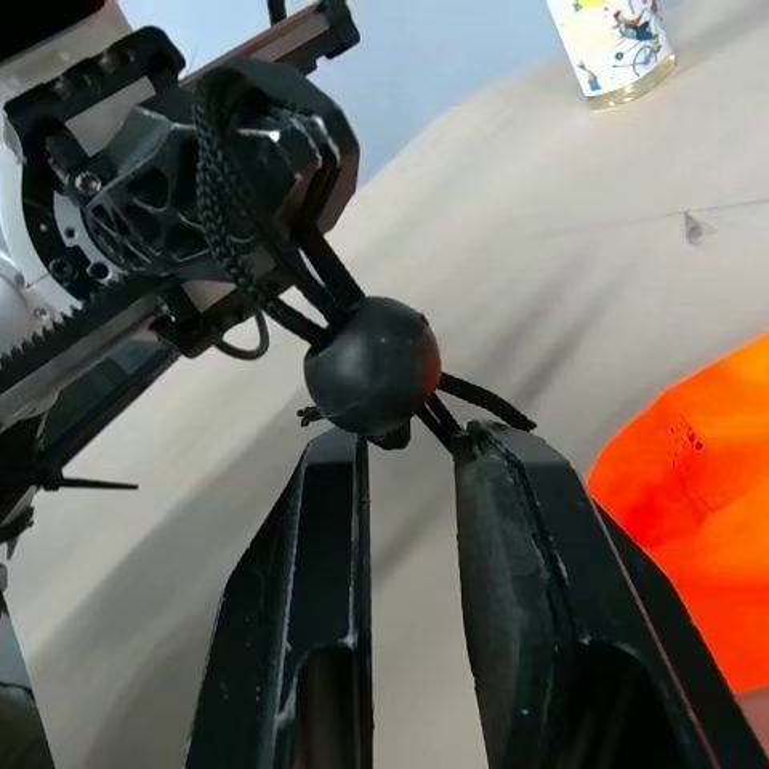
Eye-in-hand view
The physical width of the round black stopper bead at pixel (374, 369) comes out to 2 centimetres.
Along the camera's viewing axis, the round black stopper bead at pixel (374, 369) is 9 centimetres out.
